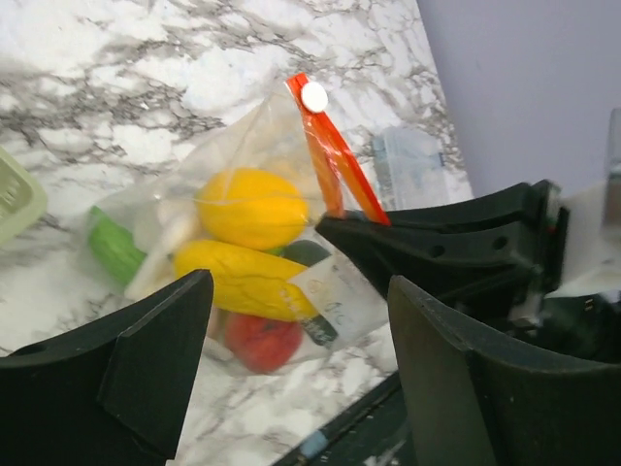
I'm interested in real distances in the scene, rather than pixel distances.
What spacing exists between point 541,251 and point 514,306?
28mm

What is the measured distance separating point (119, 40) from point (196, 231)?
24.9 centimetres

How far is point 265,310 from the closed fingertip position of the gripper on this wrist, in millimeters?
129

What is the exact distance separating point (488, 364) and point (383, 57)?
28.32 inches

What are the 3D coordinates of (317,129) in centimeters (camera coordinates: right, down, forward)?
(0.2, -5.6, 19.8)

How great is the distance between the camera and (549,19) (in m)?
0.679

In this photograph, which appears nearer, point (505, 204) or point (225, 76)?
point (505, 204)

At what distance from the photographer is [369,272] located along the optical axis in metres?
0.244

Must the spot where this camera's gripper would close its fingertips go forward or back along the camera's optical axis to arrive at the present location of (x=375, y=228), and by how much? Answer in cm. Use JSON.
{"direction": "forward", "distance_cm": 7.3}

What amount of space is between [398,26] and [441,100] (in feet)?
0.562

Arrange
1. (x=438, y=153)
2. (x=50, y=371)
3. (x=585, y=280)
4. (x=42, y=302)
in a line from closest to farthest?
(x=50, y=371)
(x=585, y=280)
(x=42, y=302)
(x=438, y=153)

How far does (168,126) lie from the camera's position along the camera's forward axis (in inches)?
15.69

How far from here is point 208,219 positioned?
0.272 m

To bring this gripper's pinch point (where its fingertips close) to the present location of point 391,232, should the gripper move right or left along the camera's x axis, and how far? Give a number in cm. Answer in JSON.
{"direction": "right", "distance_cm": 5.1}

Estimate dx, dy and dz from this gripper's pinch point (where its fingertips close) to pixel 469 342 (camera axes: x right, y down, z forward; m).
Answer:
(0.040, 0.004, -0.067)

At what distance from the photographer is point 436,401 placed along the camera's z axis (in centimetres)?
9.2

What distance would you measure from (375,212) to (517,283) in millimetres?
82

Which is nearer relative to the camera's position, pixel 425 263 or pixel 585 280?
pixel 585 280

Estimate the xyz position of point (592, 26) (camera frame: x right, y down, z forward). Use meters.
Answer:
(0.474, -0.358, 0.640)

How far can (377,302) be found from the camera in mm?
268

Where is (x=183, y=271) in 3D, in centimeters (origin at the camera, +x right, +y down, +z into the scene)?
(-8.9, 2.3, 26.1)

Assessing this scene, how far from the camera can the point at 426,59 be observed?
792 millimetres

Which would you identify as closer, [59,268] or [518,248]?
[518,248]

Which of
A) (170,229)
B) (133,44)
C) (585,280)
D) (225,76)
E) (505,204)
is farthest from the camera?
(225,76)

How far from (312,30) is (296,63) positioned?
79 mm

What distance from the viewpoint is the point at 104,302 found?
0.331 meters

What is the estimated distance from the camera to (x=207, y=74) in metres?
0.441
